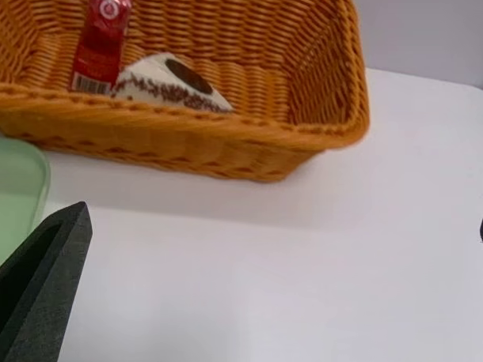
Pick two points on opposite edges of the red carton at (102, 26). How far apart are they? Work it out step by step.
Real span ≈ 2.7 cm
Edge pixels: (85, 23), (126, 31)
Span in the image = √((126 - 85)² + (31 - 23)²) = 42 px
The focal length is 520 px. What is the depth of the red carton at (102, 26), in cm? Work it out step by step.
Depth = focal length · real span / span in the image = 520 · 2.7 / 42 = 33.4 cm
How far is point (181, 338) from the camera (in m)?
0.331
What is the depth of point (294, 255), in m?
0.381
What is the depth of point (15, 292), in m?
0.090
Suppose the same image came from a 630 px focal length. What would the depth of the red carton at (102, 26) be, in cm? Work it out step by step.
Depth = focal length · real span / span in the image = 630 · 2.7 / 42 = 40.5 cm
